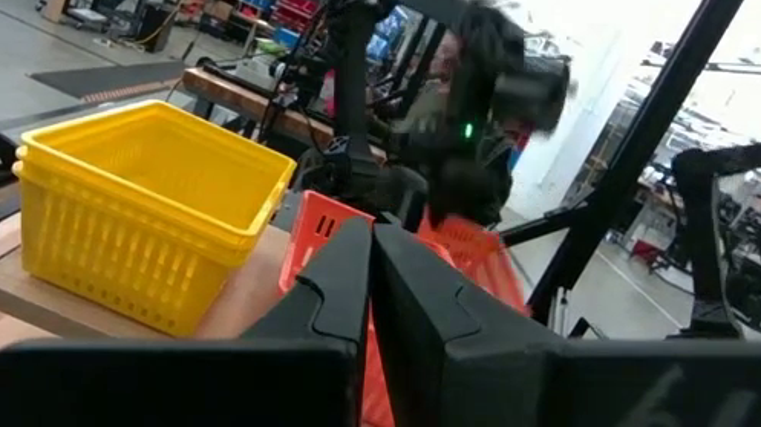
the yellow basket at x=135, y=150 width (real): 10.9 centimeters
